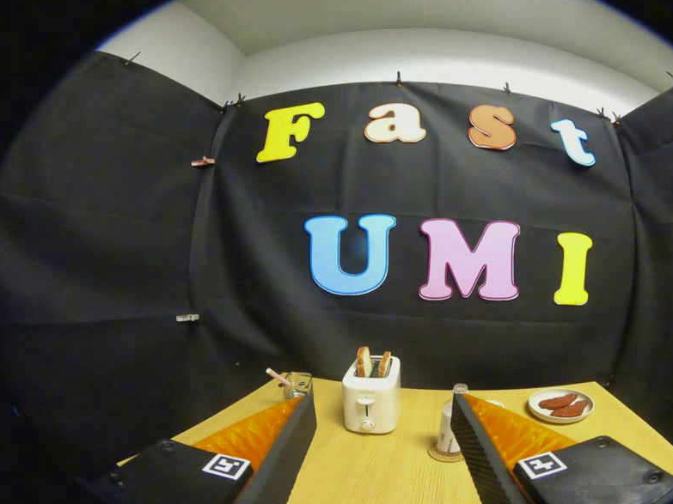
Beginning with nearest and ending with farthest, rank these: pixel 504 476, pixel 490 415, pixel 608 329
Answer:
pixel 504 476
pixel 490 415
pixel 608 329

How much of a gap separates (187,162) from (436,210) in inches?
41.21

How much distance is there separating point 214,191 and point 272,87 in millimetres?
727

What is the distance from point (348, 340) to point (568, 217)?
38.54 inches

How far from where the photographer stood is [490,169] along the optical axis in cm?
88.9

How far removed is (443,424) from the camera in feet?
1.300

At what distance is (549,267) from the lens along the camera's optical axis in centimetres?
78.3

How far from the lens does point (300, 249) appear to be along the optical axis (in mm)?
981

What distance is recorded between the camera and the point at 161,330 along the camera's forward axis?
84.7 centimetres

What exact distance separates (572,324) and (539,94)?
126.6 cm

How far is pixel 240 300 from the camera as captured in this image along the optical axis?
1002mm

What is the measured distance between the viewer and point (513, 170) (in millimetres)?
870

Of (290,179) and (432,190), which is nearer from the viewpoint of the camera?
(432,190)

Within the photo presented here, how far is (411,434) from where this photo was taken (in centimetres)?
48.5

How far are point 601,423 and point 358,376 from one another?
0.665 m

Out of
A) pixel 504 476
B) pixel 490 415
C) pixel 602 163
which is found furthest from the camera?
pixel 602 163

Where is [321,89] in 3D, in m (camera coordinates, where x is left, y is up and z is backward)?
(0.116, 0.877, -1.116)

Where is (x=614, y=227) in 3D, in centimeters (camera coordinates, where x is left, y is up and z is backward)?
(-112.5, 17.4, -73.3)

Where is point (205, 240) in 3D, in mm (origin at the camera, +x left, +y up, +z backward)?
(542, 66, -1076)

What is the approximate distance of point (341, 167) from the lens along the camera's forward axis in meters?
1.005

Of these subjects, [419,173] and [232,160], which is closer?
[419,173]

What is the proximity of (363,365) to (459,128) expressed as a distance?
102.6cm
